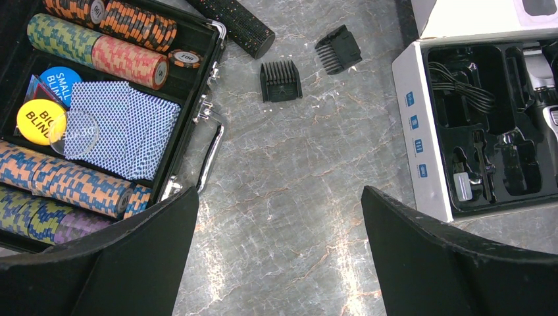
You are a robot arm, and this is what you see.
### If the camera were rotated 180 degrees about its viewing axis, would the yellow disc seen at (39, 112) appear to the left of the gripper?
A. no
B. yes
A

### Camera's-eye view: which sideways move, left or right, would carry the gripper clear of the poker chip seen at (187, 59)?
A. right
B. left
A

### Taking the square-set comb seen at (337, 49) as zero, is the gripper's sideways error toward the camera's left or right?
A. right
B. left
B

### Seen from the camera, is the motion right or left when the hand shifts sideways from where the poker chip seen at (187, 59) is to where the yellow disc is?
A. left
B. right
A

